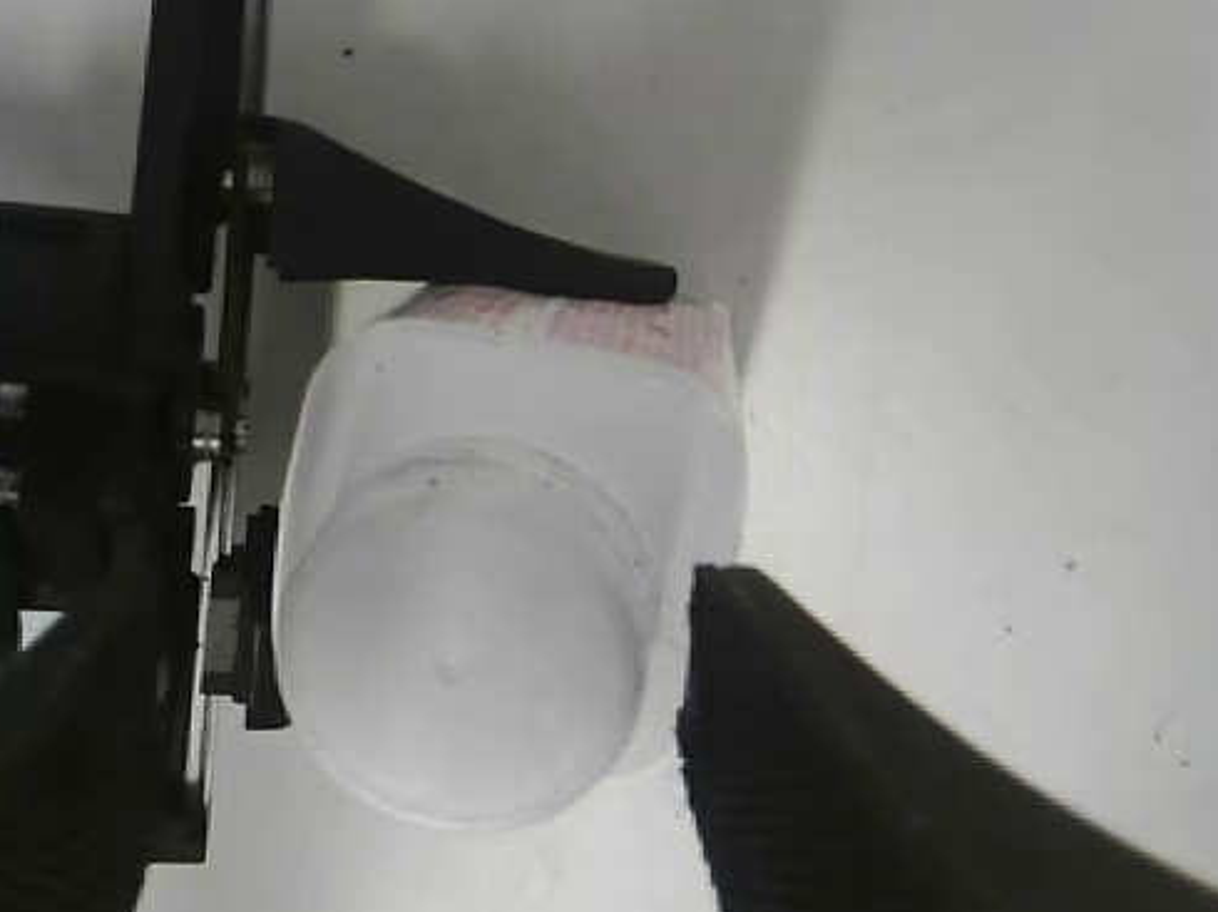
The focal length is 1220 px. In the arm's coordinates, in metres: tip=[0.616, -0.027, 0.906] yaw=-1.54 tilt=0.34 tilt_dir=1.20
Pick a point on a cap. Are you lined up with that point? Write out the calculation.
Cap: at (473, 629)
Going straight down, the gripper lands at: (429, 661)
Gap right in the picture ≈ 0.004 m
Gap up in the picture ≈ 0.004 m
Picture right, in the arm's axes = (cos(yaw), sin(yaw)) = (cos(-1.54), sin(-1.54)) = (0.031, -1.000)
Picture up, in the arm's axes = (-sin(yaw), cos(yaw)) = (1.000, 0.031)
Move = gap right × picture right + gap up × picture up = 0.004 × (0.031, -1.000) + 0.004 × (1.000, 0.031) = (0.004, -0.004) m
Target = tip + move = (0.616, -0.027) + (0.004, -0.004) = (0.620, -0.031) m
Distance to move = √(0.004² + (-0.004)²) = 0.006 m
Lined up (within 0.02 m)? 0.006 < 0.02, so yes
